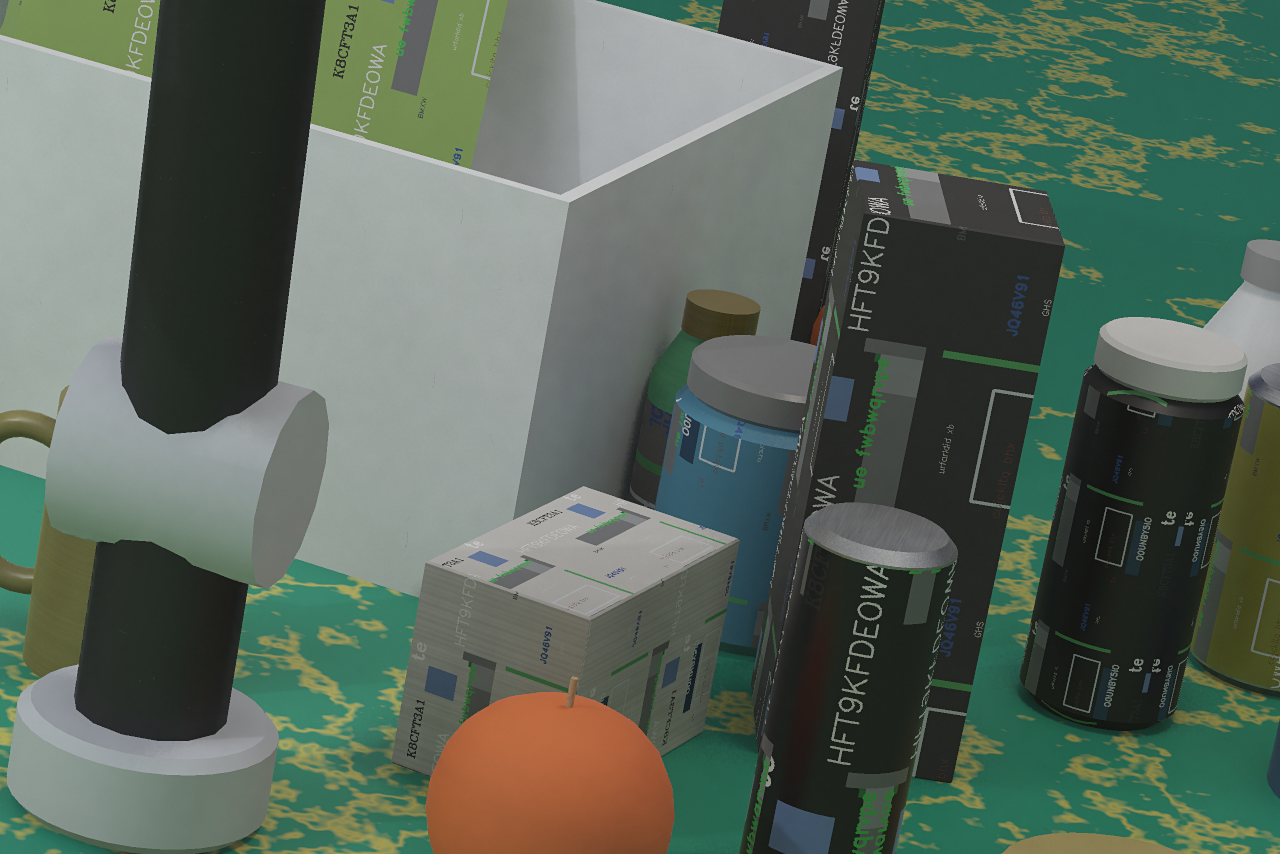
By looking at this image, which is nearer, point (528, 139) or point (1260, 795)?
point (1260, 795)

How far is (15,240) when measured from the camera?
76.22 inches

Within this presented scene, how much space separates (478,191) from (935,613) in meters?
0.294

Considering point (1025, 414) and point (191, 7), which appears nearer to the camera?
point (191, 7)

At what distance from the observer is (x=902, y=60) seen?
2.858 metres

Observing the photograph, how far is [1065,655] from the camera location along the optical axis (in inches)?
74.43

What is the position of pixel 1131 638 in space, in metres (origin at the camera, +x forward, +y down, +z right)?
(1.881, 0.081, 0.187)

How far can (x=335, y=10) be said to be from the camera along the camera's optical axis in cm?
207.1

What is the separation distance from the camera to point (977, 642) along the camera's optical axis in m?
1.801

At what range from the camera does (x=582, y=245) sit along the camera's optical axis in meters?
1.868

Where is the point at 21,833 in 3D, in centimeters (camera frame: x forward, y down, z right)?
(163.6, 13.5, -20.5)

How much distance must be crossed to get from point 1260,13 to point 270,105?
167.0 cm

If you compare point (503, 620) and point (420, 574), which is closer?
point (503, 620)

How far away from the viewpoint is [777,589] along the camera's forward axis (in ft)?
6.024

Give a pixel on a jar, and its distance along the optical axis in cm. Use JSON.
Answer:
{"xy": [1134, 523], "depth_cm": 186.7}

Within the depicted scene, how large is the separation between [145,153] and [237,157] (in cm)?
3.9

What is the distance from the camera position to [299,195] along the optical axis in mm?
1593

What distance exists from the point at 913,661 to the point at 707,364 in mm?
261
